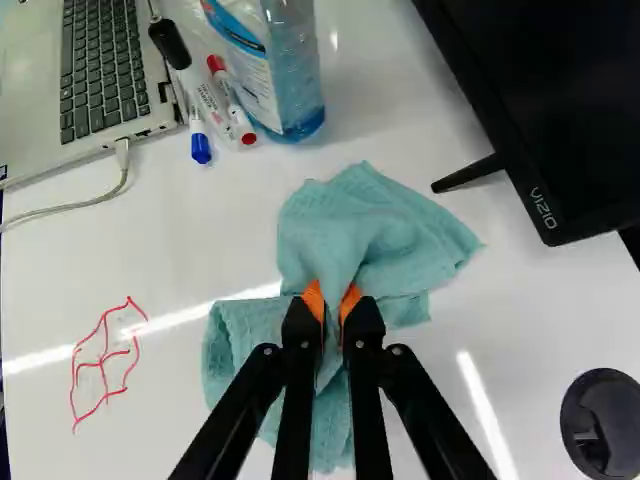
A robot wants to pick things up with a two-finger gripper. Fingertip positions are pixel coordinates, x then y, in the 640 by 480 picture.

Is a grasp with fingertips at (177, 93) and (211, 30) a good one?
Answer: No

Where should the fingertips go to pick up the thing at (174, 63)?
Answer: [[160, 80], [210, 54]]

